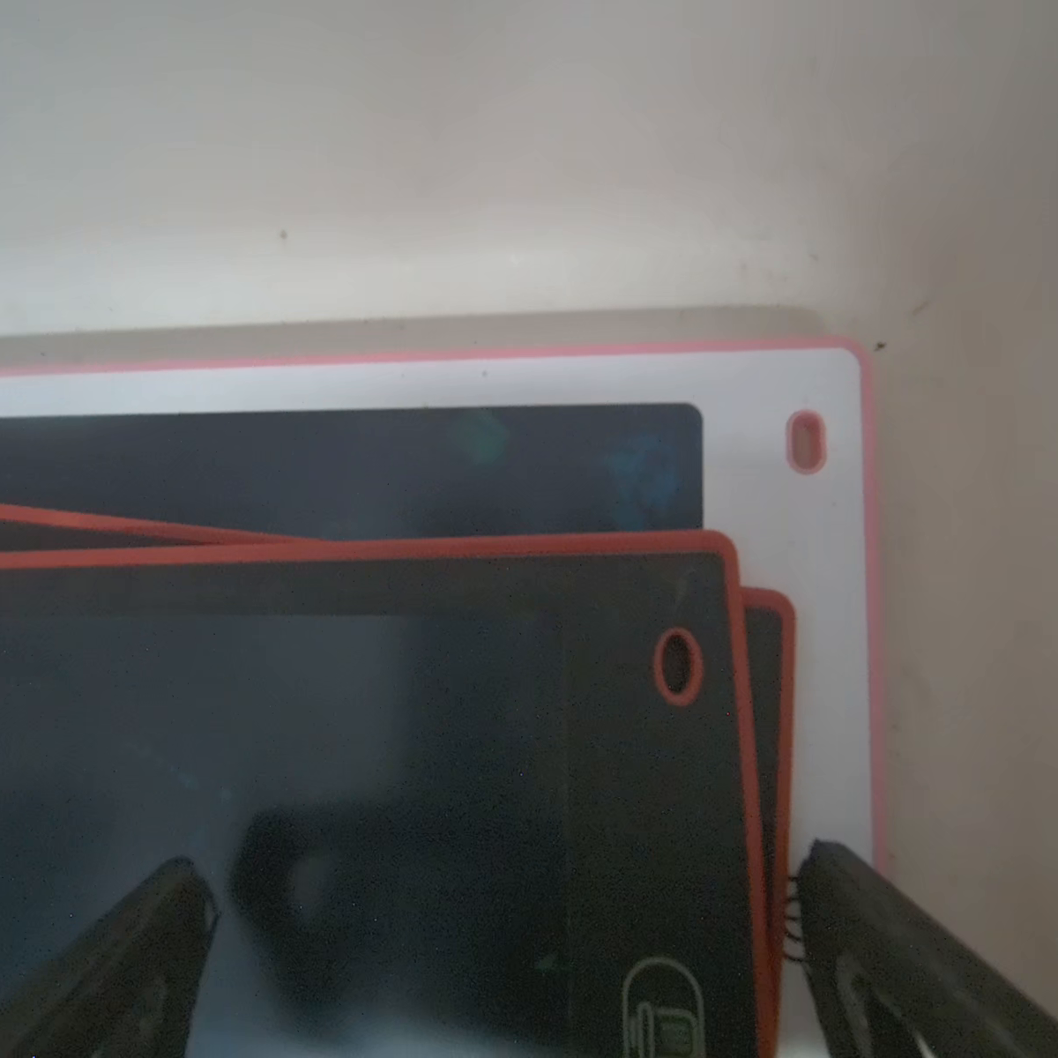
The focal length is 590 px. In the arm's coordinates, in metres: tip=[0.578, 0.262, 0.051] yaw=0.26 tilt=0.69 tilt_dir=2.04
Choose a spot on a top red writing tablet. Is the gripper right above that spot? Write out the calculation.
Top red writing tablet: pixel (217, 715)
Spot straight below the gripper: (454, 864)
Error right in the picture: about -0.046 m
Error up in the picture: about 0.023 m
Picture right, in the arm's axes = (cos(yaw), sin(yaw)) = (cos(0.26), sin(0.26)) = (0.966, 0.257)
Picture up, in the arm's axes = (-sin(yaw), cos(yaw)) = (-0.257, 0.966)
Move = error right * picture right + error up * picture up = -0.046 * (0.966, 0.257) + 0.023 * (-0.257, 0.966) = (-0.050, 0.010) m
Goal = tip + move = (0.578, 0.262) + (-0.050, 0.010) = (0.528, 0.272) m
Distance to move = sqrt((-0.050)^2 + 0.010^2) = 0.051 m
Lined up (within 0.02 m)? 0.051 >= 0.02, so no
